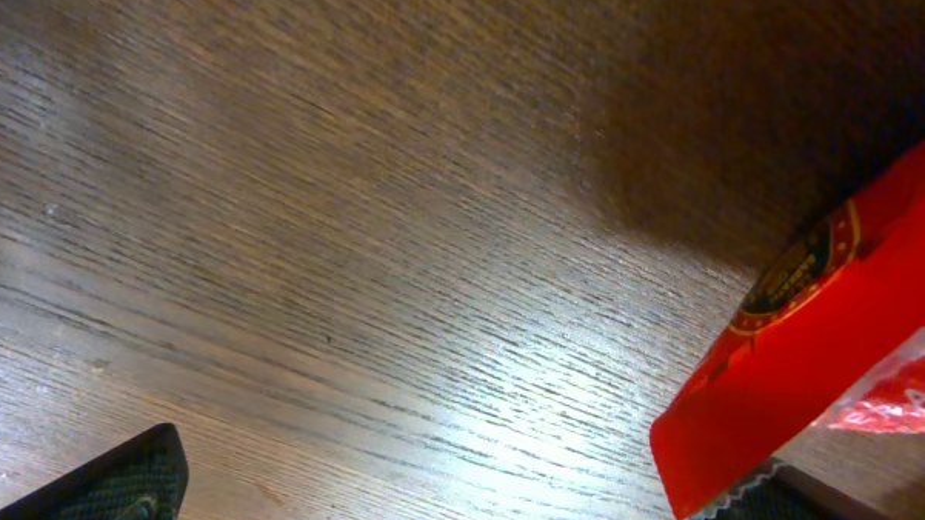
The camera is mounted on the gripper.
To aim the arm at the red packet at pixel <818, 353>, jog it 5.6 centimetres to the right and 3.0 centimetres up.
In this image, the depth of the red packet at pixel <818, 353> is roughly 7.1 centimetres.
